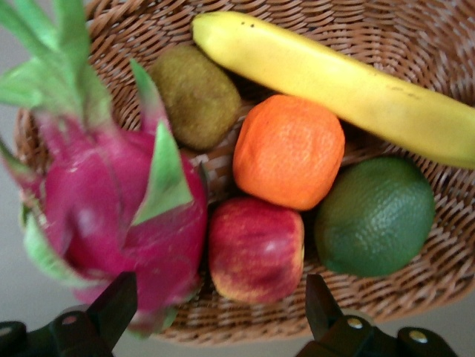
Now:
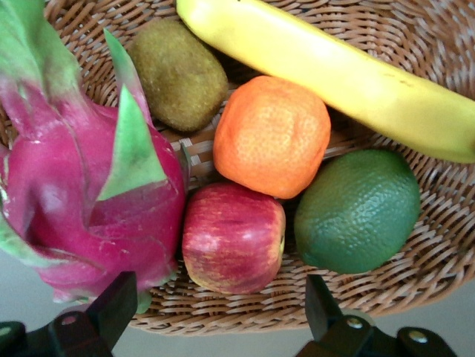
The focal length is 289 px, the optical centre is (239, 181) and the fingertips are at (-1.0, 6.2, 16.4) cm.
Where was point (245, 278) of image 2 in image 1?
[272, 287]
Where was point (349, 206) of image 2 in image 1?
[369, 213]
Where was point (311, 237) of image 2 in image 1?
[334, 245]
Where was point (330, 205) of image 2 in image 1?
[350, 213]
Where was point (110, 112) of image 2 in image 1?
[137, 139]
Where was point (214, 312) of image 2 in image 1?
[239, 322]
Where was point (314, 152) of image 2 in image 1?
[332, 165]
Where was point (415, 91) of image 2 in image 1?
[424, 104]
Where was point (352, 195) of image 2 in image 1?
[372, 203]
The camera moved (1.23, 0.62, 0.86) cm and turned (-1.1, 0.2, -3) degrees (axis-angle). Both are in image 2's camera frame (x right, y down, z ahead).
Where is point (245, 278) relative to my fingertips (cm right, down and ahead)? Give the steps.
Same point in image 1: (272, 287)
Lens distortion: small
Without the rotation = (272, 287) rotated by (1.1, -0.2, 3) degrees = (265, 282)
Parallax in x = 265 - 245 = 20 px
Pixels from centre = 265 - 239 = 26 px
Depth = (focal length × move right - pixels from centre × move ahead) / parallax = (289 × 1.23 - 26 × 0.86) / 20 = (355.47 - 22.36) / 20 = 333.11 / 20 = 16.7 cm
Right of the camera = (x - centre x) × depth / focal length = (245 - 239) × 16.7 / 289 = 0.3 cm
Down from the camera = (y - centre y) × depth / focal length = (278 - 181) × 16.7 / 289 = 5.6 cm
Offset = (right, down, depth) - fingertips = (0.3, 5.6, 16.7) - (-1.0, 6.2, 16.4) = (1.3, -0.6, 0.3) cm
Would closing now pinch that exact spot? yes
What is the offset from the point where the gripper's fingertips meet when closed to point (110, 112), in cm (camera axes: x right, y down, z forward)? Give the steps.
Same point in image 1: (137, 139)
Lens distortion: small
Without the rotation = (137, 139) rotated by (1.1, -0.2, 3) degrees = (138, 128)
Parallax in x = 138 - 110 = 28 px
Pixels from centre = 138 - 239 = -101 px
Depth = (focal length × move right - pixels from centre × move ahead) / parallax = (289 × 1.23 - (-101) × 0.86) / 28 = (355.47 - (-86.86)) / 28 = 442.33 / 28 = 15.8 cm
Right of the camera = (x - centre x) × depth / focal length = (110 - 239) × 15.8 / 289 = -7.1 cm
Down from the camera = (y - centre y) × depth / focal length = (112 - 181) × 15.8 / 289 = -3.8 cm
Offset = (right, down, depth) - fingertips = (-7.1, -3.8, 15.8) - (-1.0, 6.2, 16.4) = (-6.1, -10.0, -0.6) cm
Would closing now pinch that exact spot? no
